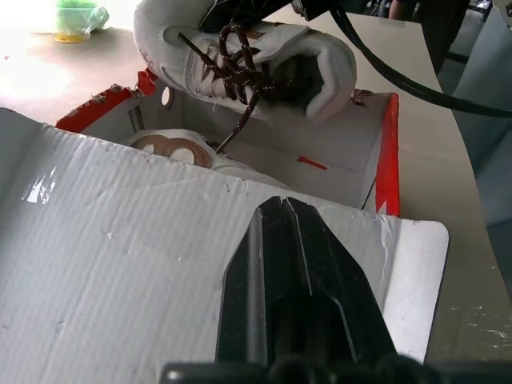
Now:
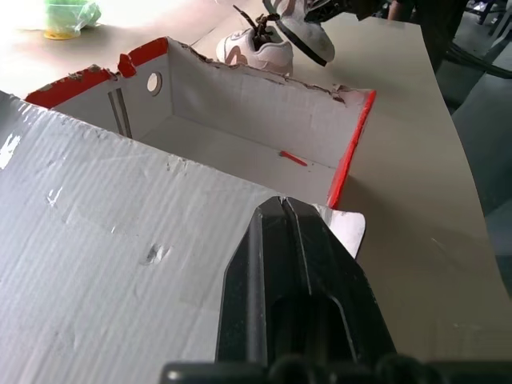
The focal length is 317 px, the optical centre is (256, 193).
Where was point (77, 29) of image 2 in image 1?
[87, 32]
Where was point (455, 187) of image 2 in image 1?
[458, 188]
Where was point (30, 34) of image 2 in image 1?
[41, 38]
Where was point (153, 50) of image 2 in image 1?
moved
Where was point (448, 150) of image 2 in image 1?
[451, 150]
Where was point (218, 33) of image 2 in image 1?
hidden
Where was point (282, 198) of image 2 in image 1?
on the gripper
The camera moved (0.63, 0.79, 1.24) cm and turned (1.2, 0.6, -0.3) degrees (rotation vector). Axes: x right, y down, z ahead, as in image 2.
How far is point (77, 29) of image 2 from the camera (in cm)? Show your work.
Match in image 1: (87, 32)
Lens distortion: small
Corrected for the turn = (87, 32) rotated by (-1.2, -0.6, 0.3) degrees = (85, 39)
Parallax in y = 39 - 29 = 10 px
Pixels from centre = 39 - 193 = -154 px
Depth = (focal length * move down - pixels from centre * move ahead) / parallax = (317 * 0.79 - (-154) * 1.24) / 10 = (250.43 - (-190.96)) / 10 = 441.39 / 10 = 44.1 cm
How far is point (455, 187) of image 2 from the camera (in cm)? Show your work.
Match in image 1: (458, 188)
Lens distortion: small
Corrected for the turn = (458, 188) rotated by (-1.2, -0.6, 0.3) degrees = (453, 196)
Parallax in y = 196 - 187 = 9 px, too small to triangulate
Depth ~ 28.2 cm
